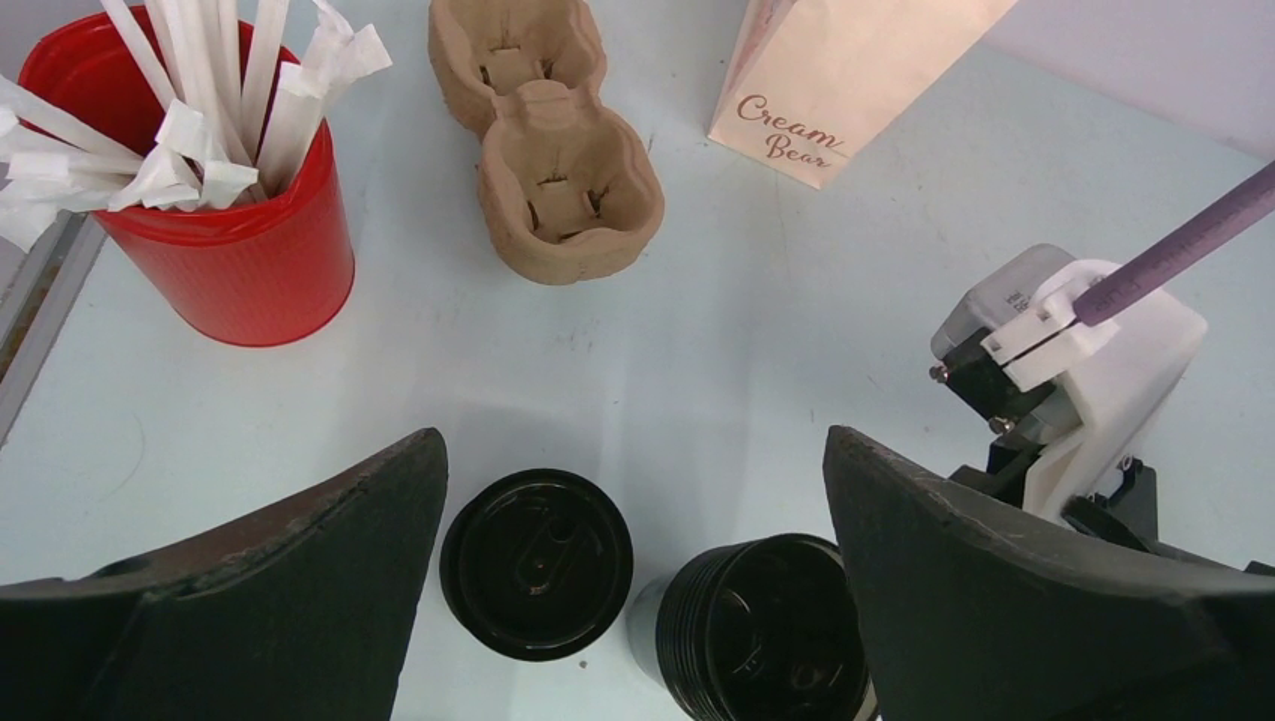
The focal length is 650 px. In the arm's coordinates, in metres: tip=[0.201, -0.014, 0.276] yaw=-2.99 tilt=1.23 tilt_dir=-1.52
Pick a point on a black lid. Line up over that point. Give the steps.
Black lid: pixel (537, 547)
Spot straight below the gripper: (526, 520)
Error right in the picture: about 0.007 m
Error up in the picture: about -0.013 m
Picture right, in the arm's axes = (cos(yaw), sin(yaw)) = (cos(-2.99), sin(-2.99)) = (-0.989, -0.151)
Picture up, in the arm's axes = (-sin(yaw), cos(yaw)) = (0.151, -0.989)
Move = error right * picture right + error up * picture up = 0.007 * (-0.989, -0.151) + (-0.013) * (0.151, -0.989) = (-0.009, 0.012) m
New position = tip + move = (0.201, -0.014) + (-0.009, 0.012) = (0.192, -0.002) m
Length of the move = sqrt((-0.009)^2 + 0.012^2) = 0.015 m
Lined up before moving (within 0.02 m)? 0.015 < 0.02, so yes
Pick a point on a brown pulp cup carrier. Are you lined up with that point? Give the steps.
Brown pulp cup carrier: pixel (569, 184)
Spot straight below the gripper: (526, 520)
Error right in the picture: about 0.022 m
Error up in the picture: about 0.229 m
Picture right, in the arm's axes = (cos(yaw), sin(yaw)) = (cos(-2.99), sin(-2.99)) = (-0.989, -0.151)
Picture up, in the arm's axes = (-sin(yaw), cos(yaw)) = (0.151, -0.989)
Move = error right * picture right + error up * picture up = 0.022 * (-0.989, -0.151) + 0.229 * (0.151, -0.989) = (0.013, -0.230) m
New position = tip + move = (0.201, -0.014) + (0.013, -0.230) = (0.214, -0.244) m
Length of the move = sqrt(0.013^2 + (-0.230)^2) = 0.230 m
Lined up (within 0.02 m)? 0.230 >= 0.02, so no
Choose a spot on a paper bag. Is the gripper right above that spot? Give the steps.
Paper bag: pixel (838, 59)
Spot straight below the gripper: (526, 520)
Error right in the picture: about 0.192 m
Error up in the picture: about 0.313 m
Picture right, in the arm's axes = (cos(yaw), sin(yaw)) = (cos(-2.99), sin(-2.99)) = (-0.989, -0.151)
Picture up, in the arm's axes = (-sin(yaw), cos(yaw)) = (0.151, -0.989)
Move = error right * picture right + error up * picture up = 0.192 * (-0.989, -0.151) + 0.313 * (0.151, -0.989) = (-0.143, -0.339) m
New position = tip + move = (0.201, -0.014) + (-0.143, -0.339) = (0.058, -0.353) m
Length of the move = sqrt((-0.143)^2 + (-0.339)^2) = 0.368 m
Lined up (within 0.02 m)? 0.368 >= 0.02, so no
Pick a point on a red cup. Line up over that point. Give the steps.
Red cup: pixel (250, 266)
Spot straight below the gripper: (526, 520)
Error right in the picture: about -0.135 m
Error up in the picture: about 0.107 m
Picture right, in the arm's axes = (cos(yaw), sin(yaw)) = (cos(-2.99), sin(-2.99)) = (-0.989, -0.151)
Picture up, in the arm's axes = (-sin(yaw), cos(yaw)) = (0.151, -0.989)
Move = error right * picture right + error up * picture up = -0.135 * (-0.989, -0.151) + 0.107 * (0.151, -0.989) = (0.150, -0.085) m
New position = tip + move = (0.201, -0.014) + (0.150, -0.085) = (0.351, -0.099) m
Length of the move = sqrt(0.150^2 + (-0.085)^2) = 0.172 m
Lined up before moving (within 0.02 m)? 0.172 >= 0.02, so no
